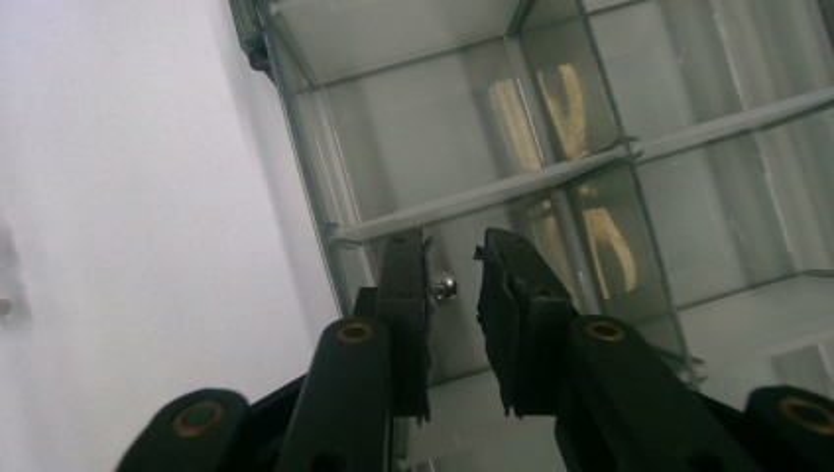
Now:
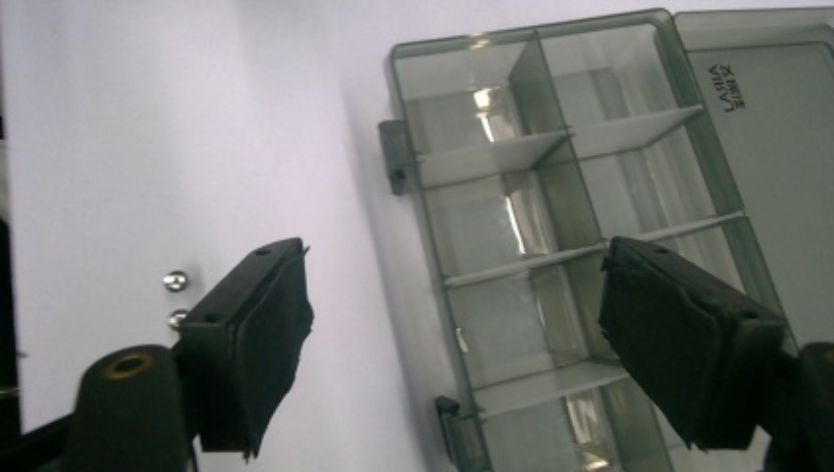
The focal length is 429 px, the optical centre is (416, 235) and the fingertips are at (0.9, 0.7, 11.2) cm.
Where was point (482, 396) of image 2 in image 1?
[437, 396]
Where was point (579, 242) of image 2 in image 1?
[590, 146]
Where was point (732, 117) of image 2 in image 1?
out of view
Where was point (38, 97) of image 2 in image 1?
out of view
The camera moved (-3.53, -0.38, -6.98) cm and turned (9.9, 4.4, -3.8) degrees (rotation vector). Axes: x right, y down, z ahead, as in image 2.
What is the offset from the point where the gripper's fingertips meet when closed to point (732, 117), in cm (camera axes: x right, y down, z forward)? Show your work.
Match in image 1: out of view, so can't triangulate
Depth by eye: about 21.8 cm
Right of the camera: about 16.3 cm
Down from the camera: about -6.1 cm
Offset = (right, down, depth) - fingertips = (16.3, -6.1, 21.8) - (0.9, 0.7, 11.2) = (15.4, -6.8, 10.6) cm
Would the fingertips close on that exact spot? no
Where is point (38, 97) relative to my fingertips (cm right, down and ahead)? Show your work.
Match in image 1: out of view, so can't triangulate
Depth by eye: about 19.7 cm
Right of the camera: about -17.5 cm
Down from the camera: about -6.4 cm
Offset = (right, down, depth) - fingertips = (-17.5, -6.4, 19.7) - (0.9, 0.7, 11.2) = (-18.4, -7.1, 8.5) cm
Would the fingertips close on that exact spot? no
